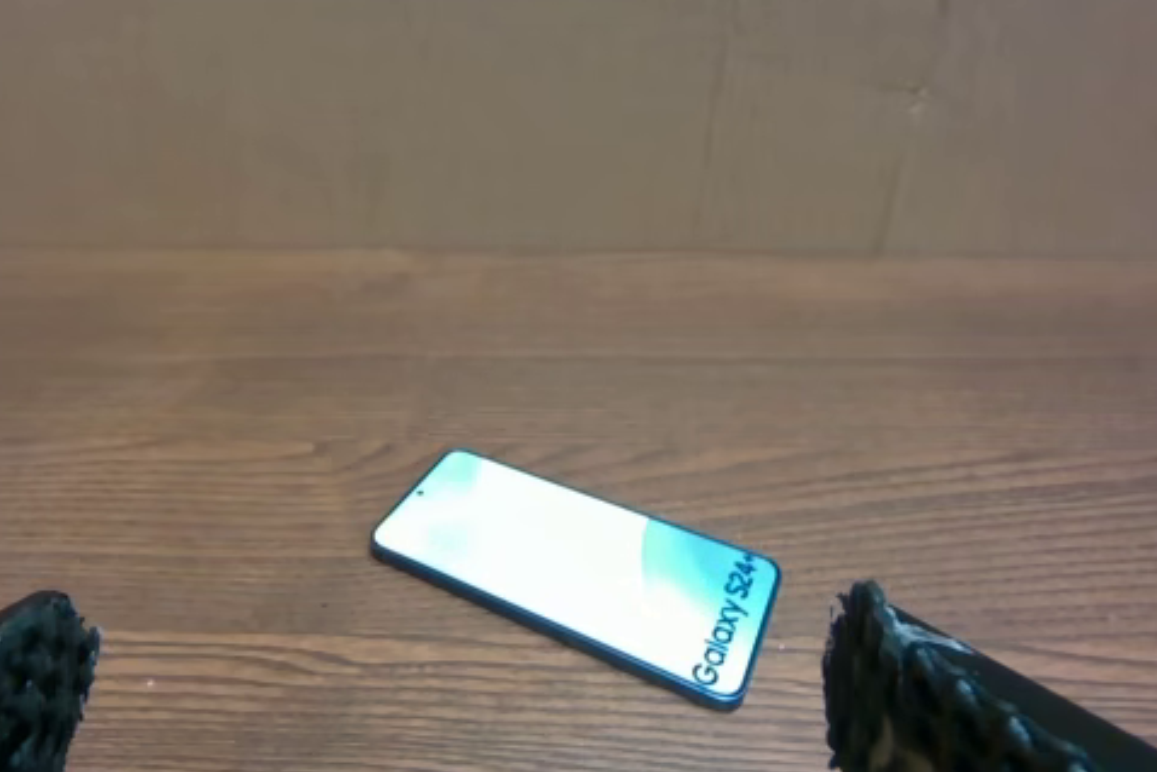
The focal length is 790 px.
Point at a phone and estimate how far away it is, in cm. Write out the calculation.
Location: (642, 589)
Edges: (393, 508), (760, 639)
Span in pixels = √((760 − 393)² + (639 − 508)²) = 390 px
Physical span ≈ 15.6 cm
Distance from the camera = focal length × physical span / span in pixels = 790 × 15.6 / 390 = 31.6 cm
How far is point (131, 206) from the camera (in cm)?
60.7
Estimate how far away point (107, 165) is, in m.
0.592
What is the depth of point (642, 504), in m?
0.362
